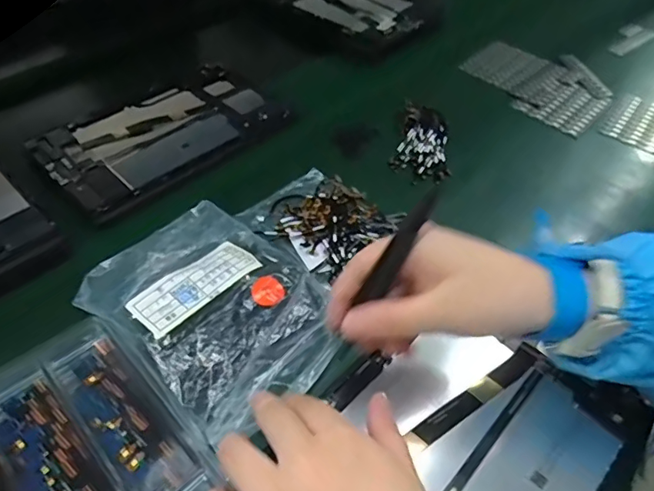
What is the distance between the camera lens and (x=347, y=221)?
0.44m

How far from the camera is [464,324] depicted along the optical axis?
0.25 meters

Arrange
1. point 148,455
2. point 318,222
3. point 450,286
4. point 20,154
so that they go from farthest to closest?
point 20,154 → point 318,222 → point 148,455 → point 450,286

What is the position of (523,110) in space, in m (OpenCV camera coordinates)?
(0.226, -0.155, 0.576)

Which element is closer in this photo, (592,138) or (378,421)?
(378,421)

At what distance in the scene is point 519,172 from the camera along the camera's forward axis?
1.626ft

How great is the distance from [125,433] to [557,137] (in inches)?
19.68

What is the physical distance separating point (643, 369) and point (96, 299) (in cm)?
34.0

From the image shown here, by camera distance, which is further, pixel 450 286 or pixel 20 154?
pixel 20 154

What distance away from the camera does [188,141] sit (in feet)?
1.69

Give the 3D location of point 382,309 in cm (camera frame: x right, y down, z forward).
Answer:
(2.8, 3.2, 25.1)

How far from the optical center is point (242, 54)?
0.94 m

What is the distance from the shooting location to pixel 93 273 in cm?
36.1

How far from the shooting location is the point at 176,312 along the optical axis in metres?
0.35

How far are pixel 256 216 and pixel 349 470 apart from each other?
269 mm

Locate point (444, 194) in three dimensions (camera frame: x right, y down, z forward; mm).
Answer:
(113, -49, 482)

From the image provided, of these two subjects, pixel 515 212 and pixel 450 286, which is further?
pixel 515 212

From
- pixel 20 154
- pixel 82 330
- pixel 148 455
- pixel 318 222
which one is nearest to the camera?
pixel 148 455

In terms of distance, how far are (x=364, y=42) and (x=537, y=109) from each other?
0.23m

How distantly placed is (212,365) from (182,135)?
0.907 feet

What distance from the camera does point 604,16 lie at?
1.02 m

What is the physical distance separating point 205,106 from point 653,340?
0.47 m

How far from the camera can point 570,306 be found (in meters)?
0.25
